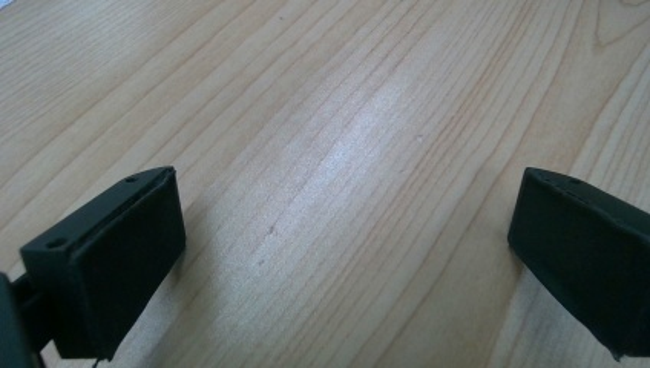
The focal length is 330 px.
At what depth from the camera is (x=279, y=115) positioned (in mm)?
113

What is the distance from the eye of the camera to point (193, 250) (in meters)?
0.096

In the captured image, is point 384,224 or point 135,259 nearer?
point 135,259

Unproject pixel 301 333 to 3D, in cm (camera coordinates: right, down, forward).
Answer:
(-0.6, 4.0, 8.8)

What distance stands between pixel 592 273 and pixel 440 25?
10.4cm

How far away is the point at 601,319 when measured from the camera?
6.4 cm

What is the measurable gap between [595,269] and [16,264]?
14.3 centimetres

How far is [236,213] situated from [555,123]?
112mm

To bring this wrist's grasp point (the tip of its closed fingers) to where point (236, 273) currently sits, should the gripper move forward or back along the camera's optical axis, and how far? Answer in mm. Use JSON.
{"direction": "back", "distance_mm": 18}

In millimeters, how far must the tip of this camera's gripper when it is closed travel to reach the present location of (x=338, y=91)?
36

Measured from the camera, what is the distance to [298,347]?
0.087 m

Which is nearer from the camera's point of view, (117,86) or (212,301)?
(212,301)

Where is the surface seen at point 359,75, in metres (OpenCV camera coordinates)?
(0.012, -0.039, 0.120)

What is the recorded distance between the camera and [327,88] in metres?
0.118

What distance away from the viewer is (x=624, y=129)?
0.376 ft

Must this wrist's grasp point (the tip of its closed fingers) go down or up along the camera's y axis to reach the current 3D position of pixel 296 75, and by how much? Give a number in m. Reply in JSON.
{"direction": "up", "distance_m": 0.041}

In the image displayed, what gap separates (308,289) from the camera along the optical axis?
0.093 m

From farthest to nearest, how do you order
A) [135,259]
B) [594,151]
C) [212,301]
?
[594,151] > [212,301] > [135,259]

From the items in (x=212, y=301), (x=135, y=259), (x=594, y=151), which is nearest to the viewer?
(x=135, y=259)

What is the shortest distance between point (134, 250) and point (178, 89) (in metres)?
0.069

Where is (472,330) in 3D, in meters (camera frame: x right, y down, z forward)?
(0.040, 0.040, 0.090)

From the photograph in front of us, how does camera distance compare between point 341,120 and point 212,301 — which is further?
point 341,120

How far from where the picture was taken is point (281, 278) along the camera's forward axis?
0.307 feet

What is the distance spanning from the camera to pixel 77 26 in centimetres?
12.7

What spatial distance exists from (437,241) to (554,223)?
0.104ft

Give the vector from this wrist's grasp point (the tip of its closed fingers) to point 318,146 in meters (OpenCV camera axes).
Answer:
(-0.012, -0.014, -0.002)

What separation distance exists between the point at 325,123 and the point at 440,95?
0.043 metres
